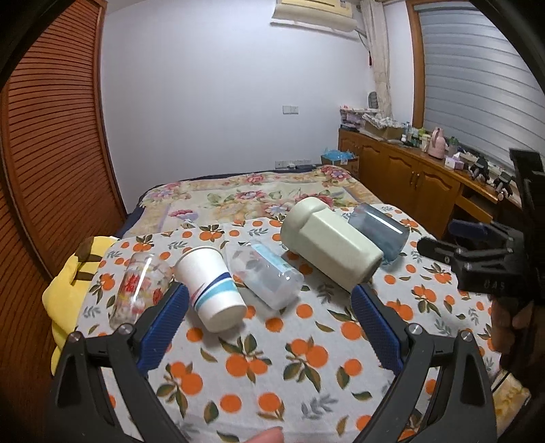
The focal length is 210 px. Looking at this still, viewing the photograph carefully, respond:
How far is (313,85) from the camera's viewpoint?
1840mm

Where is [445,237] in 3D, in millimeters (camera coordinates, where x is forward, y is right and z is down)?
(1083, 1218, 75)

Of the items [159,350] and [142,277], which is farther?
[142,277]

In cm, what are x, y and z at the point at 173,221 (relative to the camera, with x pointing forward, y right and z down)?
(86.0, -43.4, -2.0)

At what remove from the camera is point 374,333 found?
79 mm

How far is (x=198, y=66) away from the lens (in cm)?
147.2

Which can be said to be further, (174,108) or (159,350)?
(174,108)

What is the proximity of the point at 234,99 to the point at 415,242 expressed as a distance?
6.607 feet

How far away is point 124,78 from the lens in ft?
4.182

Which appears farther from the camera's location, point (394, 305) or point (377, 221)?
point (377, 221)

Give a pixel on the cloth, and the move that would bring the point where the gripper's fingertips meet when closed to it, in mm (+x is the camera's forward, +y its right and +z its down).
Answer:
[306, 367], offset (50, 38, 114)

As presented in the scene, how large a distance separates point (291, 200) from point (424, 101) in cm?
176.0

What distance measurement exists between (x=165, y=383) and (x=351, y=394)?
0.194m

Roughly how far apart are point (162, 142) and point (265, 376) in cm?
219.2

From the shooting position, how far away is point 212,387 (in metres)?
0.158

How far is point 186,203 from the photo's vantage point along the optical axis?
1060 millimetres

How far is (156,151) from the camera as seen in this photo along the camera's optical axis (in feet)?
5.961

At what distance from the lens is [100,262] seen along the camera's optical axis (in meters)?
0.297
